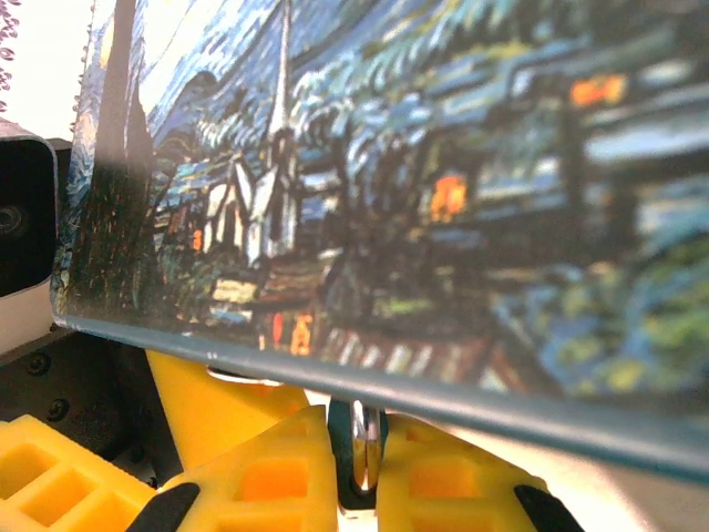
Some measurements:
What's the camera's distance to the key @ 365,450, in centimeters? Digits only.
7.3

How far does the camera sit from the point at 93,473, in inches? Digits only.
3.5

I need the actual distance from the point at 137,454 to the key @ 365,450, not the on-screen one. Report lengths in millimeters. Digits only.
114

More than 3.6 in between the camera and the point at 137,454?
yes

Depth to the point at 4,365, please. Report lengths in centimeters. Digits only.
11.5

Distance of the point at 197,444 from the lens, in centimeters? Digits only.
12.9

